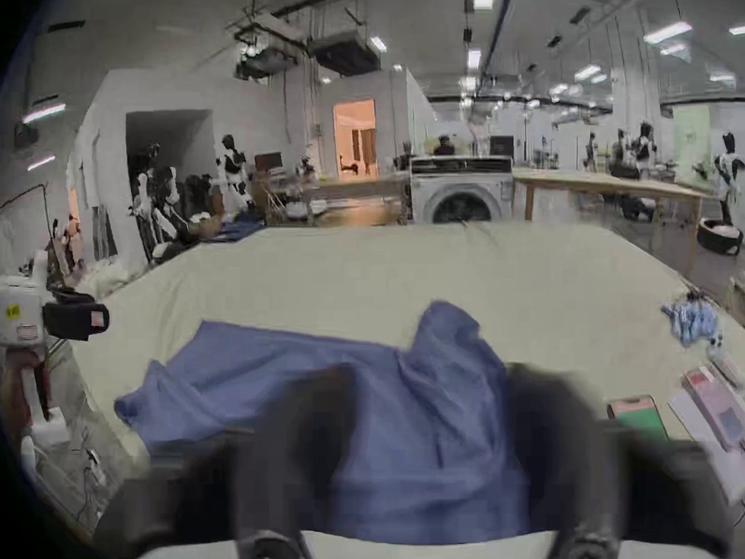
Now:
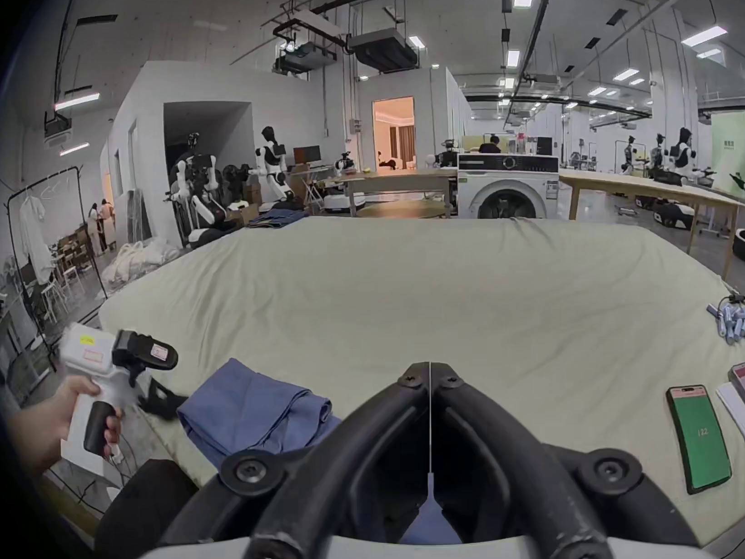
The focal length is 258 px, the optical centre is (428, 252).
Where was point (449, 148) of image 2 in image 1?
[407, 152]
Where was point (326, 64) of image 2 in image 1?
[287, 68]
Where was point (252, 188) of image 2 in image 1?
[214, 199]
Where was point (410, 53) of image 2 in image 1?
[371, 55]
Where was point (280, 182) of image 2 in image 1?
[241, 192]
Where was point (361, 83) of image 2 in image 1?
[322, 87]
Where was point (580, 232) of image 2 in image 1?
[530, 234]
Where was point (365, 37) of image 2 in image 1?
[326, 39]
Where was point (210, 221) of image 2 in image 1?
[172, 235]
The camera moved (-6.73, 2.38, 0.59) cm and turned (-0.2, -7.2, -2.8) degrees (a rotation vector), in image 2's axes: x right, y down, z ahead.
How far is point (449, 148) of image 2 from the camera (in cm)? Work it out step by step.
In image 1: (407, 152)
Lens distortion: small
With the camera's turn undone = (407, 152) rotated by (0.2, 7.2, 2.8) degrees = (444, 151)
Shift in x = 444 - 449 = -5 px, too small to triangulate
Depth ≈ 275.6 cm
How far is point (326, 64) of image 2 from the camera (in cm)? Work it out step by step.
In image 1: (287, 68)
Lens distortion: too large to triangulate
Depth ≈ 484.8 cm
